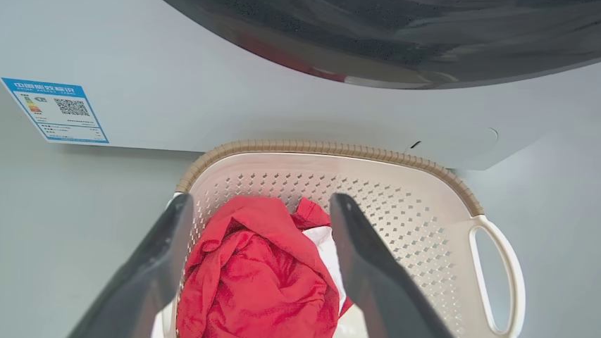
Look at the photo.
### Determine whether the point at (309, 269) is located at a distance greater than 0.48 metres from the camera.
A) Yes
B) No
B

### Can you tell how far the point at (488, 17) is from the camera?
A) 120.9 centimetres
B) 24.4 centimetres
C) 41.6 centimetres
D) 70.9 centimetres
B

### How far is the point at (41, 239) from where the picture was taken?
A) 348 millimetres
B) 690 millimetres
A

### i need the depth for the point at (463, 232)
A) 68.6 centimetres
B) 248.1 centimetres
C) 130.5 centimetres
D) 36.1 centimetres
D

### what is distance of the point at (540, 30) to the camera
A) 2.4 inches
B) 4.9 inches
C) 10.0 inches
C

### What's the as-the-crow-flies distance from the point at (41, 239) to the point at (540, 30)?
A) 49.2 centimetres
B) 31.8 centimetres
A

